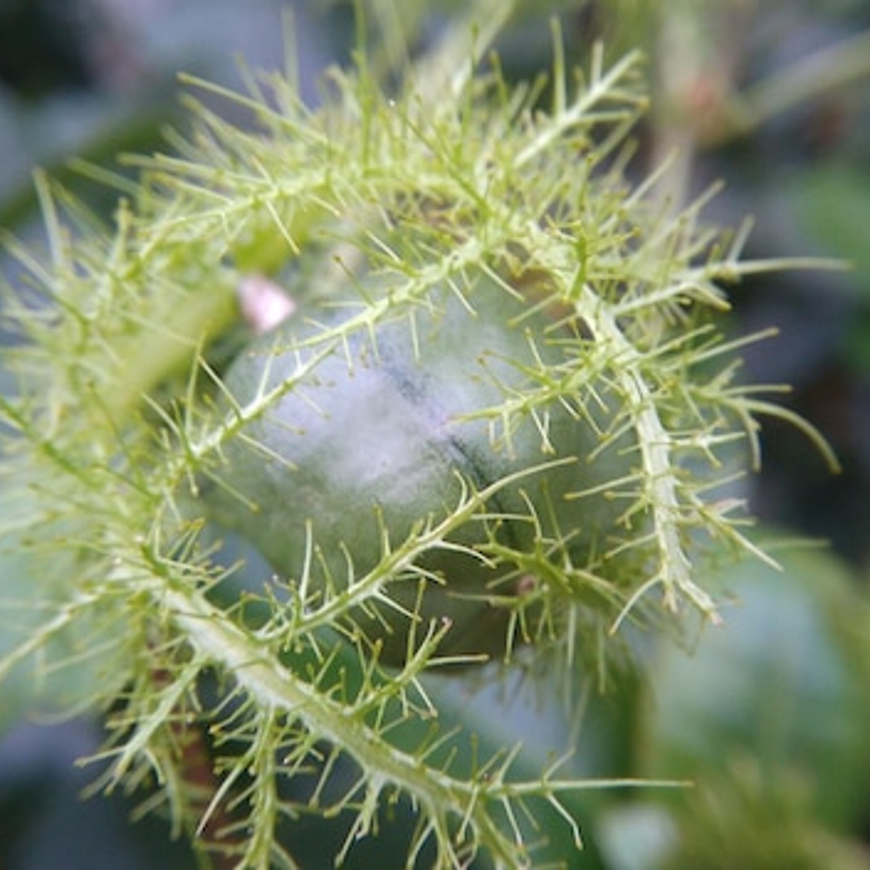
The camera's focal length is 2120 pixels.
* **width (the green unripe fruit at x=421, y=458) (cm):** 1.9
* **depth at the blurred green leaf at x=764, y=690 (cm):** 14.1
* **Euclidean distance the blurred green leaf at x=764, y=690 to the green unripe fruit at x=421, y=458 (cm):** 5.3
